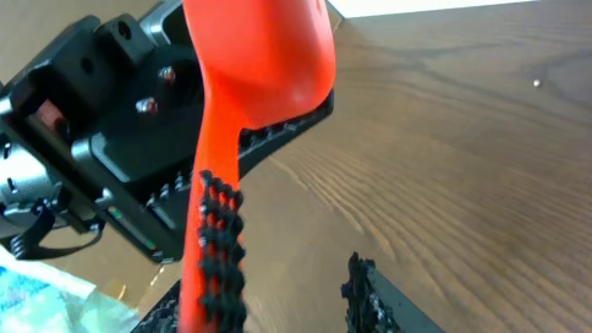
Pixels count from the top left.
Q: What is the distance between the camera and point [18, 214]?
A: about 16.0 cm
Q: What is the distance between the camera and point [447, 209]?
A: about 42.7 cm
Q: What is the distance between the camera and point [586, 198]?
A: about 33.7 cm
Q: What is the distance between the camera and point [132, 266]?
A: about 86.8 cm
